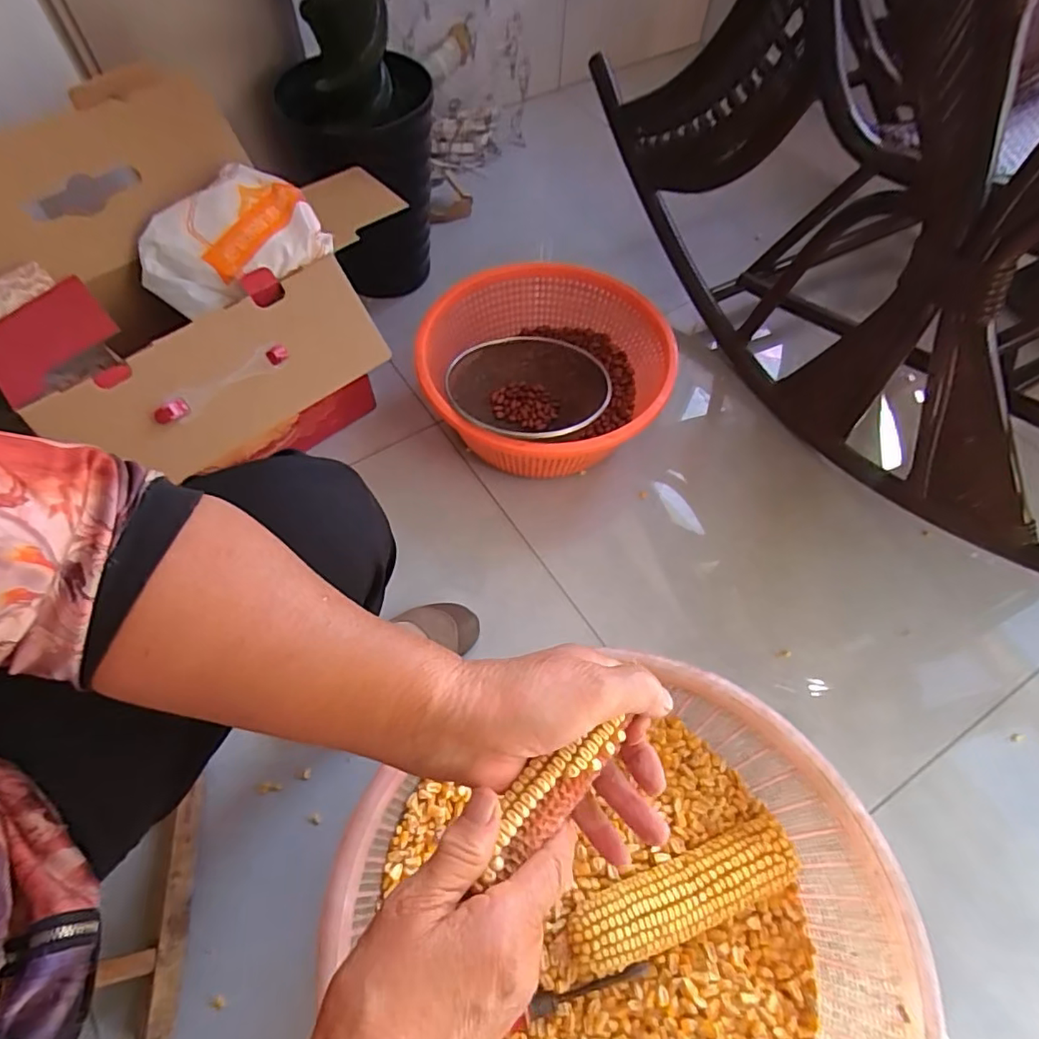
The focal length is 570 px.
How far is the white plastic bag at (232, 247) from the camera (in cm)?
70.9
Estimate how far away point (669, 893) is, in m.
0.388
